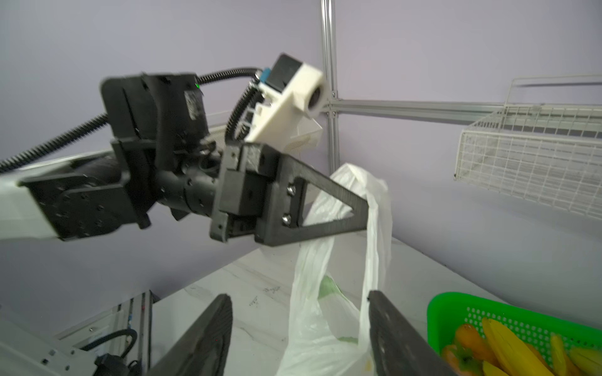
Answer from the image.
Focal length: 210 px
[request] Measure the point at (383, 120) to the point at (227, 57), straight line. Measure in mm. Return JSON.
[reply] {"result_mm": 470}
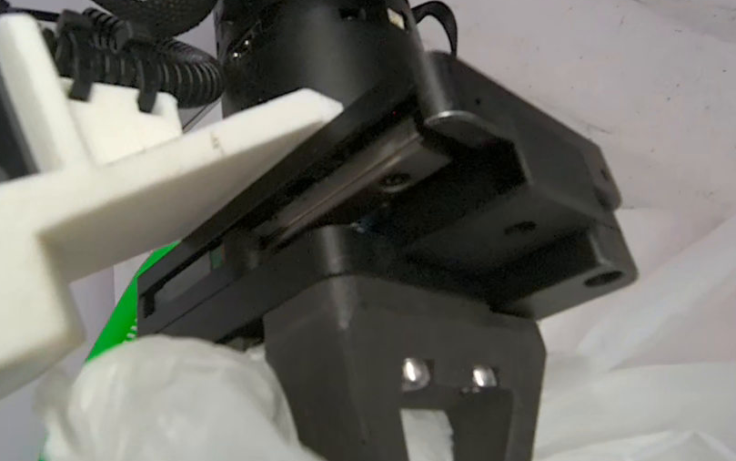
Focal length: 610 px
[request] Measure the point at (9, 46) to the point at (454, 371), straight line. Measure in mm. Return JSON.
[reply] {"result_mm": 94}
